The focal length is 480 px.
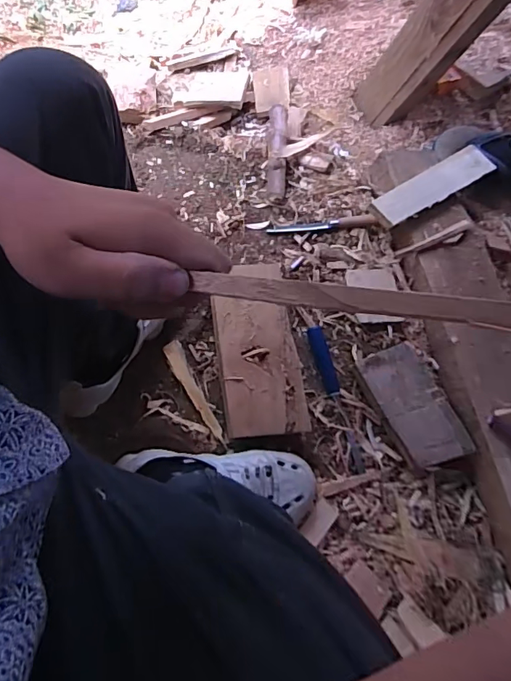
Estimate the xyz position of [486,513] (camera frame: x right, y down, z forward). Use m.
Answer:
(0.312, 0.223, 0.859)

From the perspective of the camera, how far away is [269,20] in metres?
1.167

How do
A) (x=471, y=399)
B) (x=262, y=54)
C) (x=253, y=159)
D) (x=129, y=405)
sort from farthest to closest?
(x=262, y=54) → (x=253, y=159) → (x=471, y=399) → (x=129, y=405)

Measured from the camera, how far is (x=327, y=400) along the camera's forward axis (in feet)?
2.787

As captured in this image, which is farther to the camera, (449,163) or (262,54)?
(262,54)

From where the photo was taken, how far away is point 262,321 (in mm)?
795

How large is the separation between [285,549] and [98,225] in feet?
1.133

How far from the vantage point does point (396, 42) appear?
0.923 metres

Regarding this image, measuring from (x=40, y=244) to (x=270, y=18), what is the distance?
1.277 m

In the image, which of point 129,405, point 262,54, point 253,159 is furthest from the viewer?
point 262,54

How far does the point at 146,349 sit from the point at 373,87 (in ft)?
2.481

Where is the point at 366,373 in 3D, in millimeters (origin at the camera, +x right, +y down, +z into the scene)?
(159, 32, 833)

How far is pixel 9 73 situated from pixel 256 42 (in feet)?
3.322

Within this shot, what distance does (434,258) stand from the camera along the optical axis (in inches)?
34.50

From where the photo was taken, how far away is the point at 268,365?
0.782 metres

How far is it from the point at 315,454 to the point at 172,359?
260mm

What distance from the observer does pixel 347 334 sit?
0.875 meters

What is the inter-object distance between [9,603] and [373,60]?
117.0 centimetres

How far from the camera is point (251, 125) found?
107.1 cm

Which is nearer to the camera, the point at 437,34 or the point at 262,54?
the point at 437,34

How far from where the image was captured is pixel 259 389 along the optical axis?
0.769 meters

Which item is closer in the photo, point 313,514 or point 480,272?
point 313,514

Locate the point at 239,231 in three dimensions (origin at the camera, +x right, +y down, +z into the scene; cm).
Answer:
(-3.5, -21.4, 88.2)
